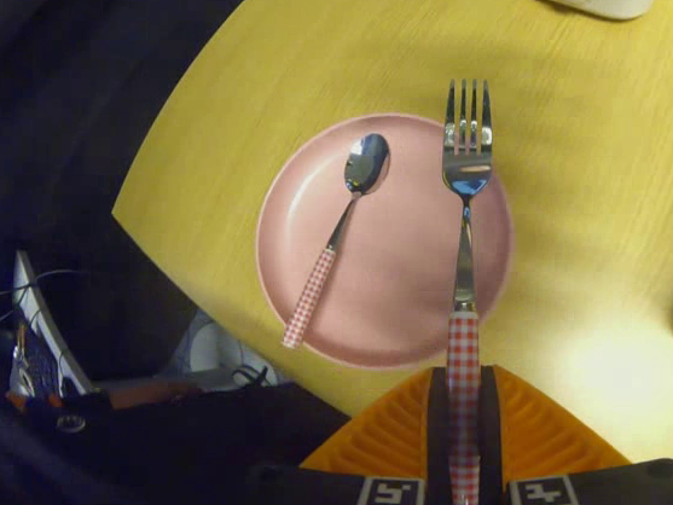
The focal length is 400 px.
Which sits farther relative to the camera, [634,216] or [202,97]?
[202,97]

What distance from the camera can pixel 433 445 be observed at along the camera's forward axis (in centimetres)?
9.1

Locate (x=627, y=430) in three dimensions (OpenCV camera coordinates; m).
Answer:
(0.195, 0.161, 0.205)

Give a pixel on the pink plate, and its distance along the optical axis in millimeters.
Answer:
[399, 302], 297 millimeters

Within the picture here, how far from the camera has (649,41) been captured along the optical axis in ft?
0.719

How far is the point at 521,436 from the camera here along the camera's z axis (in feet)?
0.290

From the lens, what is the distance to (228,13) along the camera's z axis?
78.4cm

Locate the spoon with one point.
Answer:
(344, 222)

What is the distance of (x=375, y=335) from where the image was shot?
30.3 cm

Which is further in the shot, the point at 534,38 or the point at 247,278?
the point at 247,278

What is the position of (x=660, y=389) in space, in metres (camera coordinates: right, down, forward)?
(0.217, 0.124, 0.198)

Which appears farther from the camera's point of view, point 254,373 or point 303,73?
point 254,373

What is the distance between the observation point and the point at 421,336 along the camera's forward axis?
28.5cm

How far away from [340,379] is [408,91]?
294 mm

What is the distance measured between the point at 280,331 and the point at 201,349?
3.856ft

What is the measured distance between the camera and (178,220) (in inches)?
17.54

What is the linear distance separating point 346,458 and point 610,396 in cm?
23.4

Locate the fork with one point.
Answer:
[465,167]

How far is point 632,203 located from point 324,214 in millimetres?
247

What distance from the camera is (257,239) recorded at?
33.6 centimetres
